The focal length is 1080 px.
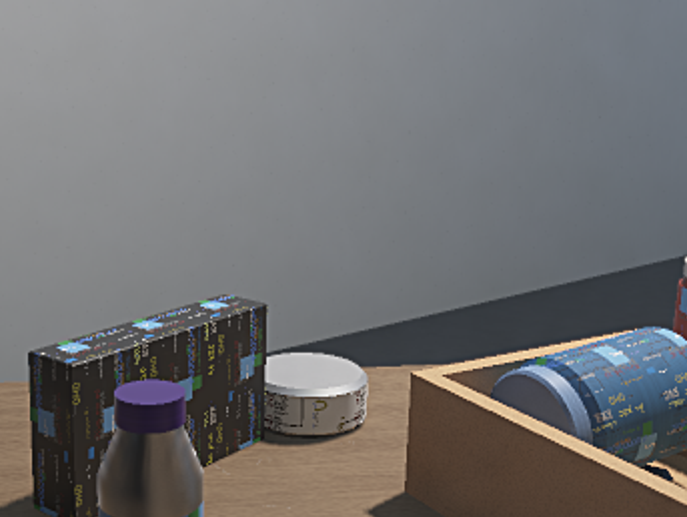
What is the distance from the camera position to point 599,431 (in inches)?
23.50

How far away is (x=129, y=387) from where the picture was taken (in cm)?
45.8

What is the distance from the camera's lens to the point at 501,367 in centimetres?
65.8

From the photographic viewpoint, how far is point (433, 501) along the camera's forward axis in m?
0.628

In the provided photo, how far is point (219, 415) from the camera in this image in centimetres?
67.4

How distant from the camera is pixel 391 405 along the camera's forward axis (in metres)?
0.790

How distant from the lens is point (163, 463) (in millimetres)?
444

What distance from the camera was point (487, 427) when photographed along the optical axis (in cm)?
58.2

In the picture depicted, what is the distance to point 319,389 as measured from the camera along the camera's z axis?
71.6 cm
